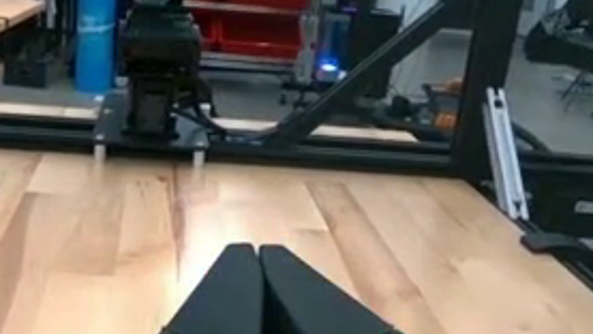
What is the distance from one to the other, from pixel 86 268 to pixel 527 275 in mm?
364

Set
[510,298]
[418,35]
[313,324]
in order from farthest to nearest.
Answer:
[418,35] > [510,298] > [313,324]

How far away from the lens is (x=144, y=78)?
2.411 ft

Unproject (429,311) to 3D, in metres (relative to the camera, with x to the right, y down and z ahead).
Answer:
(0.095, 0.106, 0.529)

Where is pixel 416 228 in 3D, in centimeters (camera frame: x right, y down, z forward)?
(10.9, 5.7, 67.4)

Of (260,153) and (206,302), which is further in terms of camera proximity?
(260,153)

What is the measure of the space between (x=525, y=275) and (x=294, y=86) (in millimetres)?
4107

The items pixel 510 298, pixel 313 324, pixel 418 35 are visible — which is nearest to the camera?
pixel 313 324

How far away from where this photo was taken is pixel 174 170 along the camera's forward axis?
73.5cm

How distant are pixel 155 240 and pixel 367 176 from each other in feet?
1.006

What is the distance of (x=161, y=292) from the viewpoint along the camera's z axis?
1.611 feet

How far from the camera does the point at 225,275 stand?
9.1 cm

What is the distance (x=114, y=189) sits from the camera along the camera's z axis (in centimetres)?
65.9

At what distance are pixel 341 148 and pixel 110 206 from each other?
31.0 centimetres

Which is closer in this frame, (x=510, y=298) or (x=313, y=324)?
(x=313, y=324)

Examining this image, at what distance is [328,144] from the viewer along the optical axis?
2.731 ft

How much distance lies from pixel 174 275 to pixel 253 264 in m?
0.432

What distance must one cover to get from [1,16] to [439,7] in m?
1.627

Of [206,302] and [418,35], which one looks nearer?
[206,302]

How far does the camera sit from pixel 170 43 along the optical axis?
711mm

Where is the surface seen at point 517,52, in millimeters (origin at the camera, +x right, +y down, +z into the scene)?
(290, -154, 978)

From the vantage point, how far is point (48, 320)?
0.432 m

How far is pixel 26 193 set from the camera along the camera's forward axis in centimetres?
61.6
